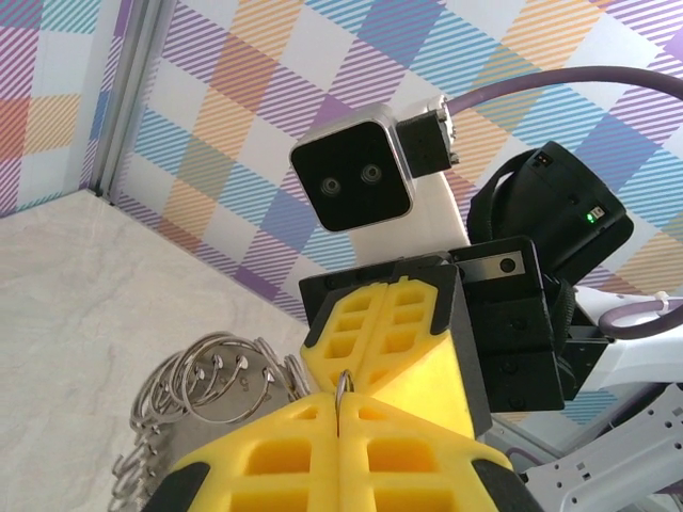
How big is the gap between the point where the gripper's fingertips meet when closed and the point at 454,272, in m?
0.073

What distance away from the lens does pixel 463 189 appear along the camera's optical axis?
65.2 centimetres

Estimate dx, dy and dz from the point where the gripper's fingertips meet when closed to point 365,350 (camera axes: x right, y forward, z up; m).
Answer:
(0.008, 0.033, 0.007)

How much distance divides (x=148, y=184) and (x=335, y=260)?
0.374 metres

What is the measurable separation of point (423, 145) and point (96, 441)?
1.453 feet

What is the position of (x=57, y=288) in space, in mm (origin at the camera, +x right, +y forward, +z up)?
(-360, 537, -40)

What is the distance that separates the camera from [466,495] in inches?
2.19

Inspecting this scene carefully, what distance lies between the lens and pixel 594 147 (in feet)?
1.933

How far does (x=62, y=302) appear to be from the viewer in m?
0.526

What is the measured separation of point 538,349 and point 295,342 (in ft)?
1.799

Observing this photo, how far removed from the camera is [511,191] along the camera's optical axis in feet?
0.746

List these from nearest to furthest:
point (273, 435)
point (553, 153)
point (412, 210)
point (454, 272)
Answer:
1. point (273, 435)
2. point (454, 272)
3. point (412, 210)
4. point (553, 153)

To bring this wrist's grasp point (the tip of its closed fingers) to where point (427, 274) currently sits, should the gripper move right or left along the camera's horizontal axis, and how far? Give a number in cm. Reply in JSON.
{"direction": "right", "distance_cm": 3.2}

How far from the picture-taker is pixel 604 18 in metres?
0.526

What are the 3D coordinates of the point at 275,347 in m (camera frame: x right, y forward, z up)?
(-0.093, 0.653, -0.140)

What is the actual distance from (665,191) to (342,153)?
2.096 ft

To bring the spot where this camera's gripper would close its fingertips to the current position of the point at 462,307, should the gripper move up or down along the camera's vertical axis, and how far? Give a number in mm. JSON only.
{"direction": "up", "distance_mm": 19}

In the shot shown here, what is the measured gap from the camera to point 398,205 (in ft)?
0.560

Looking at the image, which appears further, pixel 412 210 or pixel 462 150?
pixel 462 150

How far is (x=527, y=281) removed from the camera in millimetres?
165

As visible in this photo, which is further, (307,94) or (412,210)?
(307,94)

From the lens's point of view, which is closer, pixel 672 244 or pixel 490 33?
pixel 490 33

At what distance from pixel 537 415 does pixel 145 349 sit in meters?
0.697

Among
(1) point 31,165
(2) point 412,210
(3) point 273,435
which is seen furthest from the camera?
(1) point 31,165

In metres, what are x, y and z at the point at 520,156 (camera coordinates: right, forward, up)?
(0.107, 0.241, 0.058)

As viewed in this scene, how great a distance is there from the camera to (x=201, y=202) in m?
0.763

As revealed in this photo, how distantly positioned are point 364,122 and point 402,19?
20.07 inches
